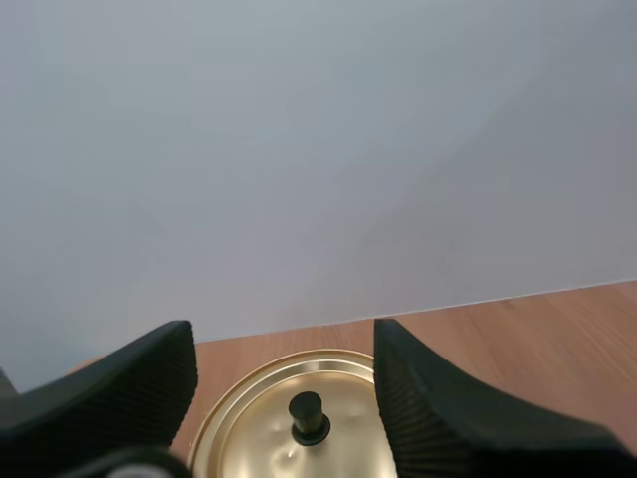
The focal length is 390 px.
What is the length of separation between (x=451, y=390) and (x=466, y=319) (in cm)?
41.3

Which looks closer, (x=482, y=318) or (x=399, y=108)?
(x=399, y=108)

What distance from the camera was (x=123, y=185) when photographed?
0.397 meters

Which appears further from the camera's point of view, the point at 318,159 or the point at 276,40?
the point at 318,159

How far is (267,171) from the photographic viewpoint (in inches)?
15.59

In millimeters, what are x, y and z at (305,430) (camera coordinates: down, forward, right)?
(126, 253, -14)

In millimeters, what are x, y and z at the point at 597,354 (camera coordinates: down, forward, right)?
(114, 376, 267)

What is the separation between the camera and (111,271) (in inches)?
17.51

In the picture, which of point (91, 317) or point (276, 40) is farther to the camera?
point (91, 317)

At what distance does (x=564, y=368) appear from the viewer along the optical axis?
1.203ft

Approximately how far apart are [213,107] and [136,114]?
73 millimetres

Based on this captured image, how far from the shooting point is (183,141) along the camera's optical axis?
378mm

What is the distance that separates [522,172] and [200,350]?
0.425 meters

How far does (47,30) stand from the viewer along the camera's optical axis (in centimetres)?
32.8

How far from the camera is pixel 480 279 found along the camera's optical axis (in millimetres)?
465

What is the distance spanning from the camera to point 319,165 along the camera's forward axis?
1.297 feet

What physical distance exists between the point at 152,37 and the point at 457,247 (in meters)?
0.371
